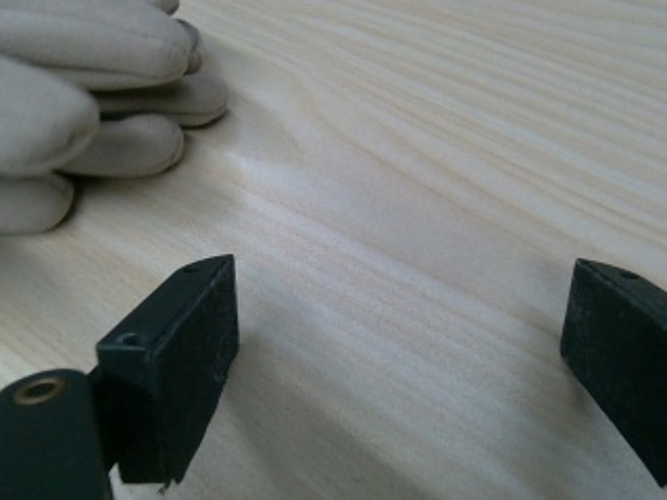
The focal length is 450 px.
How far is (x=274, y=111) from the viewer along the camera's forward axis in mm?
144

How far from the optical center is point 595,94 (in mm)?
142

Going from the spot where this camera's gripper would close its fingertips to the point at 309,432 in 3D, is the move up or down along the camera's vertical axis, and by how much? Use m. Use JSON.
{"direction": "down", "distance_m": 0.033}

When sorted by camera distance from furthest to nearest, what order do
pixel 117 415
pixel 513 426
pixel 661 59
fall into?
pixel 661 59 > pixel 513 426 > pixel 117 415

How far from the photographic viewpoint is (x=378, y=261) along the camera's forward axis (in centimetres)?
11.7

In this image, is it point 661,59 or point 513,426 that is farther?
point 661,59

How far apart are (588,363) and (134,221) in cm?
11.4

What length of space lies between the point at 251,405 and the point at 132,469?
0.125 ft

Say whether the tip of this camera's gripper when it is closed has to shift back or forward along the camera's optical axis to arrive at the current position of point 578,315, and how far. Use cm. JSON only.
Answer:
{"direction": "back", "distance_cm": 3.0}

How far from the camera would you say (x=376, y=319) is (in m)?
0.109

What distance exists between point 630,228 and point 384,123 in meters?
0.076

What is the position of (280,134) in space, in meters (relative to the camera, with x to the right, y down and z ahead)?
(-0.016, -0.035, 0.139)

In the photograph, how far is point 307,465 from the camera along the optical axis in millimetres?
95

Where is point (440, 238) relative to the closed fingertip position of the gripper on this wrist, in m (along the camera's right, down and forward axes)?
(0.014, -0.009, 0.008)

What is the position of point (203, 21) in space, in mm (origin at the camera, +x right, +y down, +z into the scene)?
(-47, -83, 167)

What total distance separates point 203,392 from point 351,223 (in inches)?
2.45

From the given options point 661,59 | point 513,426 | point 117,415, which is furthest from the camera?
point 661,59

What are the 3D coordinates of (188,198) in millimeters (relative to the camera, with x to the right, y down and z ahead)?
(-40, -14, 129)

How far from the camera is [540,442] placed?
0.310 feet

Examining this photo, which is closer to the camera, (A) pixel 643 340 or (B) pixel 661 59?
(A) pixel 643 340

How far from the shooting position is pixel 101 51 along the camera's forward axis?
0.111 m

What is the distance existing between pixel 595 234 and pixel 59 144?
13.1 cm

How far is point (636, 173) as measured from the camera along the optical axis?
127mm

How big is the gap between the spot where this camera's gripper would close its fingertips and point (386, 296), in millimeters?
5

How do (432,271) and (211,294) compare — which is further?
(432,271)

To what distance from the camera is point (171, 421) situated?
0.065 metres

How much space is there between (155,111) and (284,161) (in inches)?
1.57
